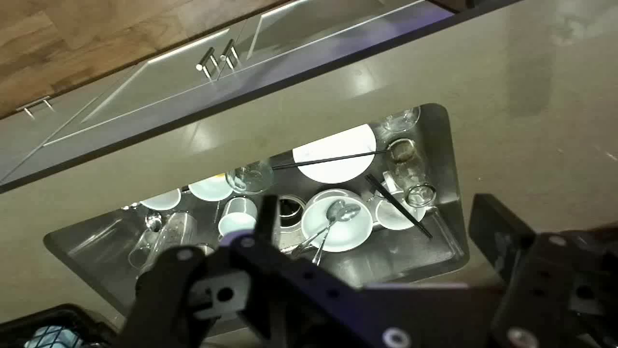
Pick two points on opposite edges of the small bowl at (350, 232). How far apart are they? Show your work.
True size ≈ 16.7 cm
Opposite edges: (301, 224), (372, 224)
Apparent size = 372 − 301 = 71 px
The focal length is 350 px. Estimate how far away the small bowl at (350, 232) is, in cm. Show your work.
Depth = focal length × true size / apparent size = 350 × 16.7 / 71 = 82.3 cm
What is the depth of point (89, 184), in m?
0.561
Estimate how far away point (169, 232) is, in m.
0.792
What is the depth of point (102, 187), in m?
0.566
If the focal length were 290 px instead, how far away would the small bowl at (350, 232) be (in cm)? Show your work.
Depth = focal length × true size / apparent size = 290 × 16.7 / 71 = 68.2 cm
